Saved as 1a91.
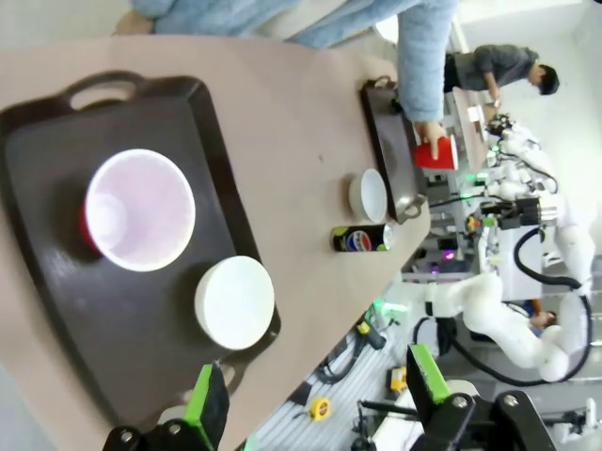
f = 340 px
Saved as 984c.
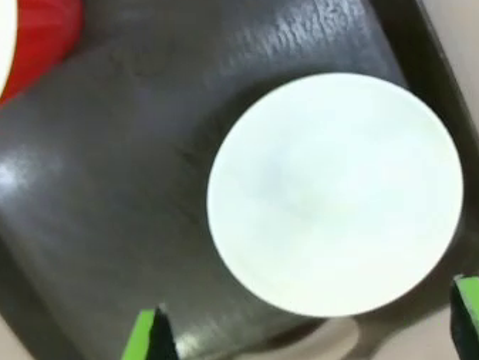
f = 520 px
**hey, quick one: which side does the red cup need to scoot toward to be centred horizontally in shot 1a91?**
left

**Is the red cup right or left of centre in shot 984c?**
left

